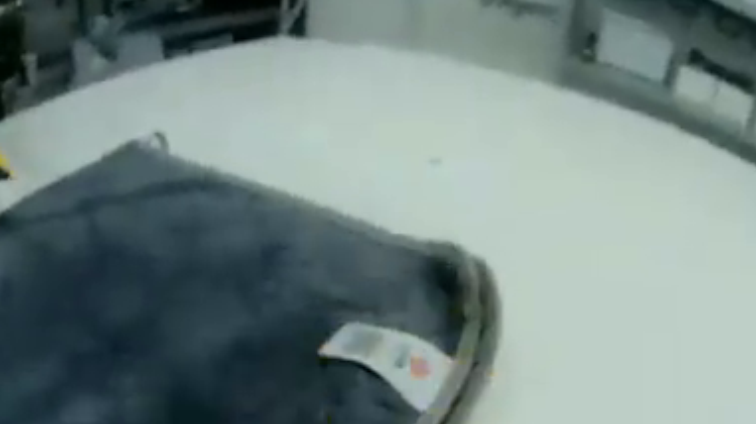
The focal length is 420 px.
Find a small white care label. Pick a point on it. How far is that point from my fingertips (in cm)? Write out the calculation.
Where the fingertips would meet: at (388, 422), depth: about 12.8 cm
Small white care label: at (403, 361), depth: about 17.2 cm
Forward = object depth - fingertip depth = 17.2 - 12.8 = 4.4 cm
Right of the fingertips: about 1.0 cm
Down from the fingertips: about -0.9 cm
Total distance = sqrt(forward^2 + right^2 + down^2) = sqrt(4.4^2 + 1.0^2 + (-0.9)^2) = 4.6 cm
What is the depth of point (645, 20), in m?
1.69
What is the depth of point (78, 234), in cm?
24.6
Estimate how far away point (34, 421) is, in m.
0.14
